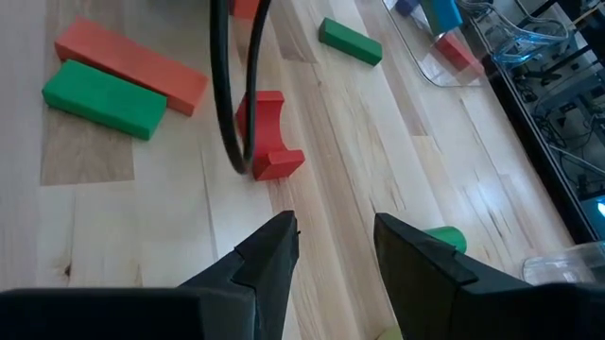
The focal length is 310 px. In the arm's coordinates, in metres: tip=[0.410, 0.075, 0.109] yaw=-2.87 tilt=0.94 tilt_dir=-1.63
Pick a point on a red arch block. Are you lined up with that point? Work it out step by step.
Red arch block: at (278, 161)
Going straight down, the gripper lands at: (254, 277)
Error right in the picture ≈ 0.002 m
Error up in the picture ≈ 0.071 m
Picture right, in the arm's axes = (cos(yaw), sin(yaw)) = (cos(-2.87), sin(-2.87)) = (-0.963, -0.268)
Picture up, in the arm's axes = (-sin(yaw), cos(yaw)) = (0.268, -0.963)
Move = error right × picture right + error up × picture up = 0.002 × (-0.963, -0.268) + 0.071 × (0.268, -0.963) = (0.017, -0.069) m
Goal = tip + move = (0.410, 0.075) + (0.017, -0.069) = (0.427, 0.006) m
Length of the move = √(0.017² + (-0.069)²) = 0.071 m
Lined up (within 0.02 m)? 0.071 ≥ 0.02, so no
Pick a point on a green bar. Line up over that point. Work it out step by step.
Green bar: at (338, 37)
Going straight down, the gripper lands at: (254, 277)
Error right in the picture ≈ 0.064 m
Error up in the picture ≈ 0.245 m
Picture right, in the arm's axes = (cos(yaw), sin(yaw)) = (cos(-2.87), sin(-2.87)) = (-0.963, -0.268)
Picture up, in the arm's axes = (-sin(yaw), cos(yaw)) = (0.268, -0.963)
Move = error right × picture right + error up × picture up = 0.064 × (-0.963, -0.268) + 0.245 × (0.268, -0.963) = (0.004, -0.253) m
Goal = tip + move = (0.410, 0.075) + (0.004, -0.253) = (0.414, -0.178) m
Length of the move = √(0.004² + (-0.253)²) = 0.253 m
Lined up to begin with (within 0.02 m)? 0.253 ≥ 0.02, so no
